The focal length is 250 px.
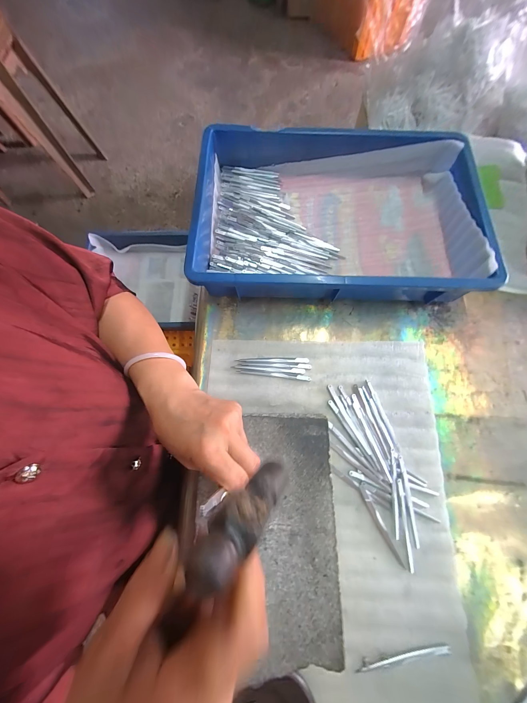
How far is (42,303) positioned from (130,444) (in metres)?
0.149

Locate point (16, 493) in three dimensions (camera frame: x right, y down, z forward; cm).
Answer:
(-17.1, 9.8, 17.0)

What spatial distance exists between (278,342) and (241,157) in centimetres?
33.8

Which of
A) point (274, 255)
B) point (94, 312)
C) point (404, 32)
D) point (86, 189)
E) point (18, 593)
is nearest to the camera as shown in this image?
point (18, 593)

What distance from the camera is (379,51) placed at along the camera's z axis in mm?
1340

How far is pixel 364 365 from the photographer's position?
1.207 ft

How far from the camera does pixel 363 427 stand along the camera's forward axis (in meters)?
0.334

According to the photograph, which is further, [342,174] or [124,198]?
[124,198]

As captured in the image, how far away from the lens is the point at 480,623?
28.4cm

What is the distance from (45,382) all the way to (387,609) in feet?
1.406

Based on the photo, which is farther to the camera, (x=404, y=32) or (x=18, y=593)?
(x=404, y=32)

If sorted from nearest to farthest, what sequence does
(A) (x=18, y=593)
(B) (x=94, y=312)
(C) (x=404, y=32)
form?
(A) (x=18, y=593)
(B) (x=94, y=312)
(C) (x=404, y=32)

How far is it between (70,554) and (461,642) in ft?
1.381

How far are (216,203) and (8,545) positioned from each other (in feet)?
1.578

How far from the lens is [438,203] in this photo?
44.7 centimetres

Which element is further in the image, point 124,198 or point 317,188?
point 124,198

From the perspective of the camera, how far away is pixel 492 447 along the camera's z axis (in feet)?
1.106

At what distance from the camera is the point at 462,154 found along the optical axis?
0.397 m

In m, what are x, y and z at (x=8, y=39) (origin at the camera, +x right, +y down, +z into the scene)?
(-0.885, -1.083, 0.857)

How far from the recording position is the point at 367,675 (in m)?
0.270

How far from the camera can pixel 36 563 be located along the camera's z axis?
0.544 ft

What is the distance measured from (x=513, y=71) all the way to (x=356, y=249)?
0.804 m

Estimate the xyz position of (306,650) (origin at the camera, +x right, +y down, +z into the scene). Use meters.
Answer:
(0.041, 0.284, 0.235)
